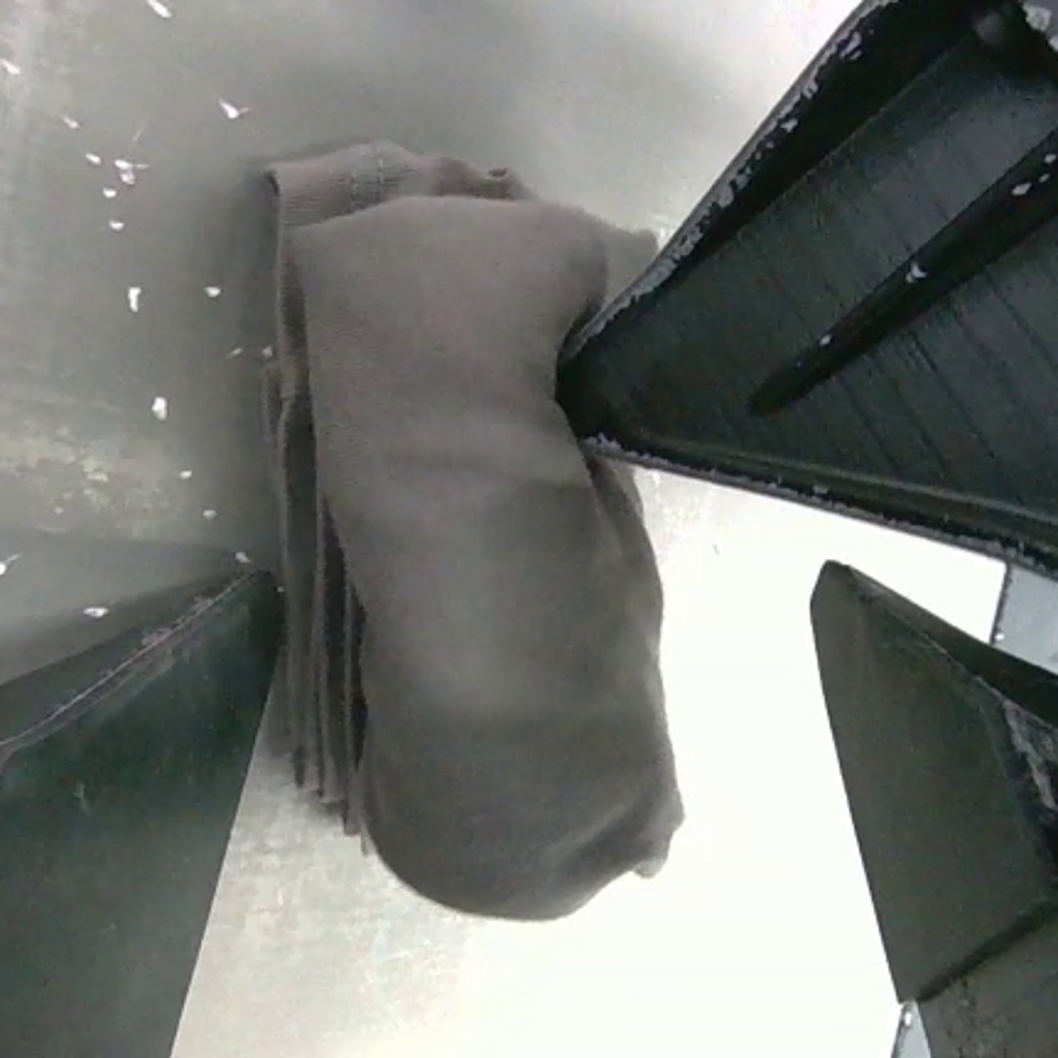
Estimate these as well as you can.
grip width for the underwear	58 mm
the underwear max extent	110 mm
